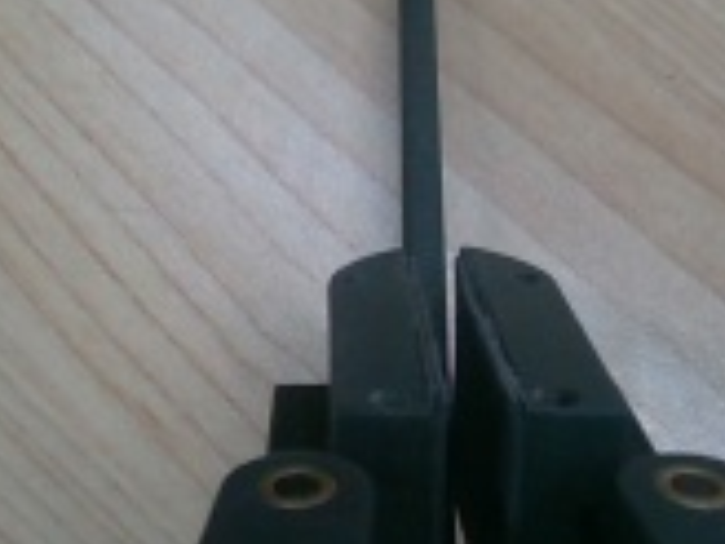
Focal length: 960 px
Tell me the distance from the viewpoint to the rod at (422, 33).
0.141 m.
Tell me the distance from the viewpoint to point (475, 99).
0.138 m.
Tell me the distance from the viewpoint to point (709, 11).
0.142 m.
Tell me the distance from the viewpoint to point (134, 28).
0.145 m.
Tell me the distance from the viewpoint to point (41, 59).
0.144 m.
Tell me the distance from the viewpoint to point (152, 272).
0.131 m.
